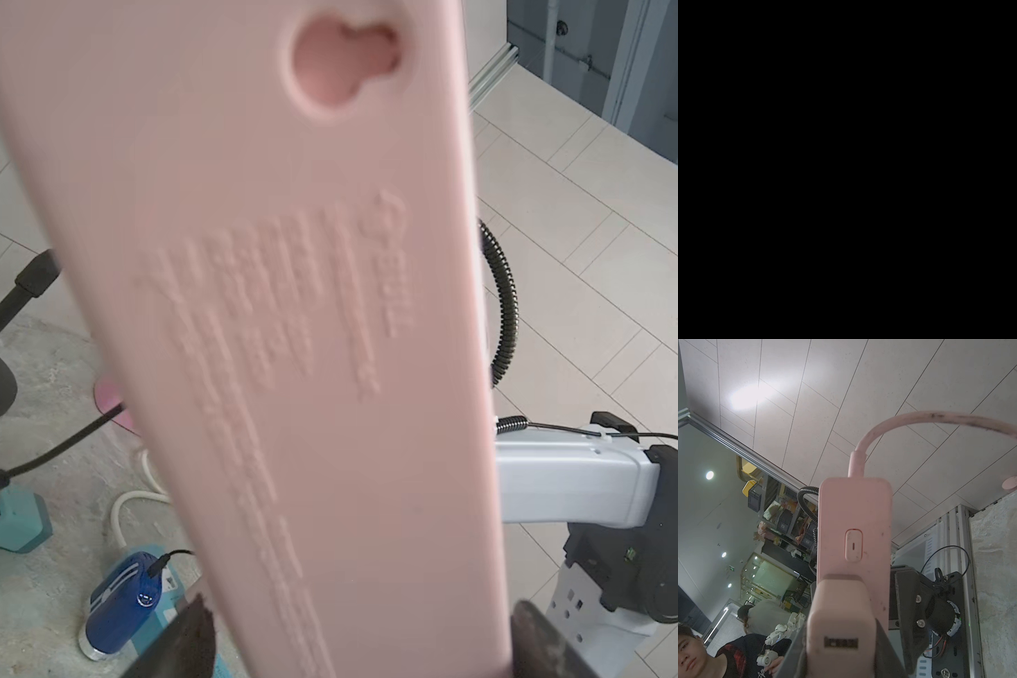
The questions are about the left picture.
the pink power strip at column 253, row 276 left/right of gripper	left
